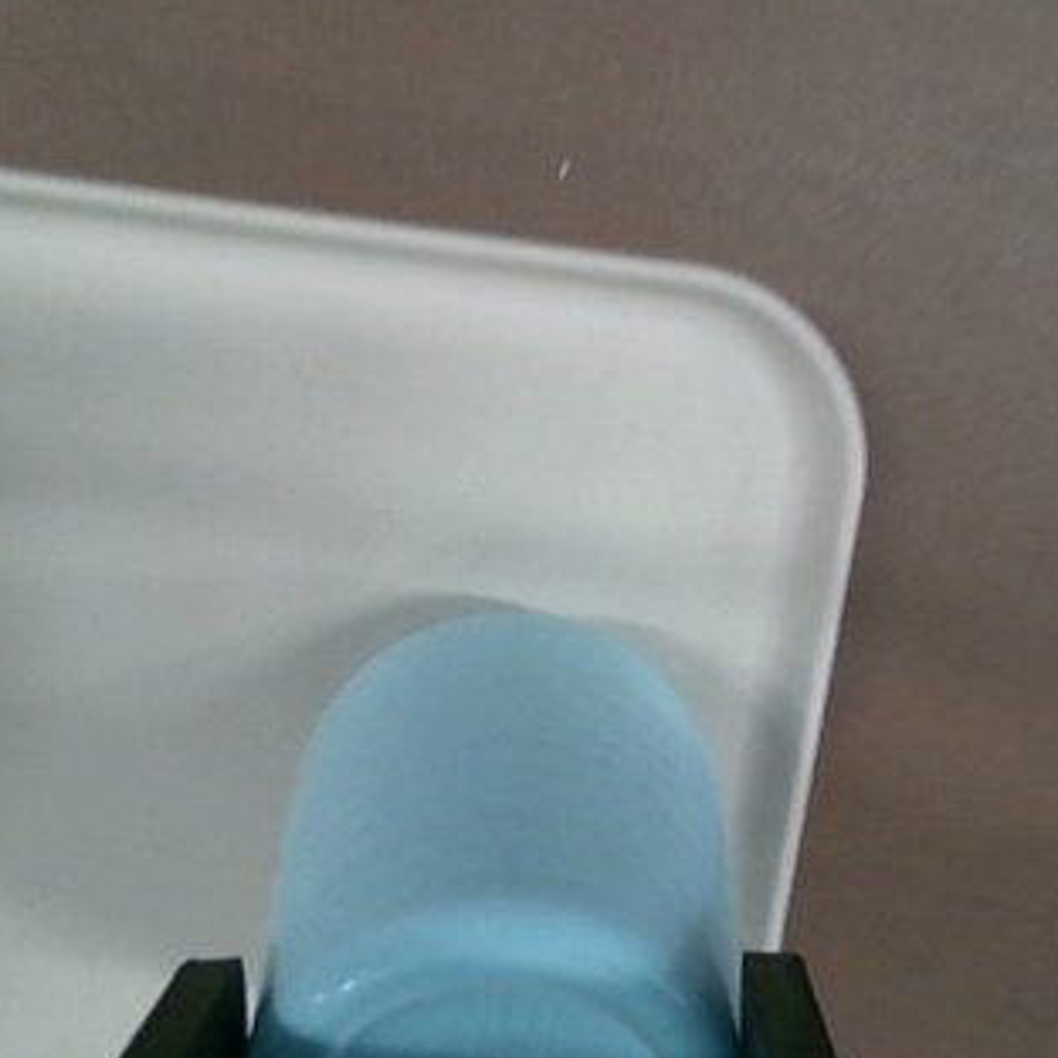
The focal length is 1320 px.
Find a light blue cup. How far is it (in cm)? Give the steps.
Location: (493, 1056)
Edges: (272, 966), (734, 966)
Apparent size = 734 - 272 = 462 px
True size ≈ 5.2 cm
Distance = focal length · true size / apparent size = 1320 · 5.2 / 462 = 14.9 cm
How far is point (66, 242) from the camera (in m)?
0.219
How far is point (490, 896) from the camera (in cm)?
14.0
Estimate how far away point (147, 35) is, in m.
0.214
